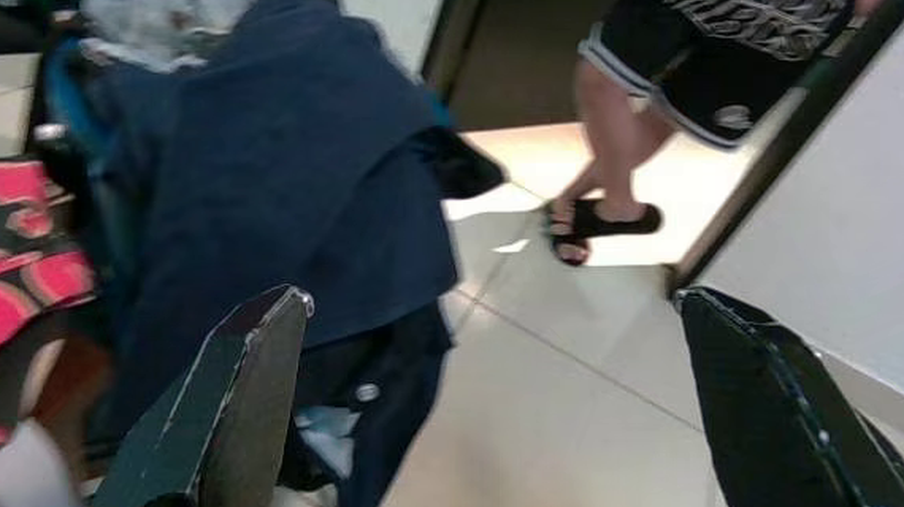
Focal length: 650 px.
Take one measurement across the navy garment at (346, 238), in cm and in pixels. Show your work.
Actual span ≈ 18.1 cm
Edges: (152, 197), (454, 261)
Span in pixels = √((454 − 152)² + (261 − 197)²) = 309 px
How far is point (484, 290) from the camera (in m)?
1.26
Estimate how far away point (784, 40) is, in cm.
109.7
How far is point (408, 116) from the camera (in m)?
0.38
